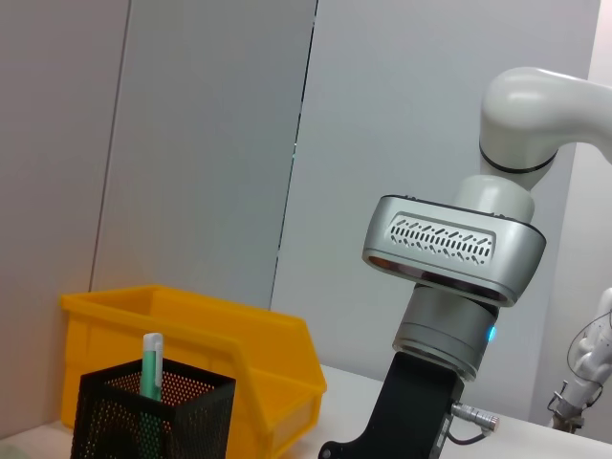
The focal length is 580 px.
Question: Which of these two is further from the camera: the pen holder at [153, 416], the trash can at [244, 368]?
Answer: The trash can

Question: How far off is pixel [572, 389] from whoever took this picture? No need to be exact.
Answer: 183 centimetres

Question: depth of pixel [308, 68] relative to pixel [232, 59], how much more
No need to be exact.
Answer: 19 centimetres

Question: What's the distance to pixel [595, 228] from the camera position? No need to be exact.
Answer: 233 centimetres

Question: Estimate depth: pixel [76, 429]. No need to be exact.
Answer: 36 centimetres

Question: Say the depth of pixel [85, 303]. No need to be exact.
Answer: 51 centimetres

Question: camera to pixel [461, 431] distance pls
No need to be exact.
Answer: 68 centimetres

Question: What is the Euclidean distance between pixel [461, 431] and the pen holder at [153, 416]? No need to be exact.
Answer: 46 centimetres

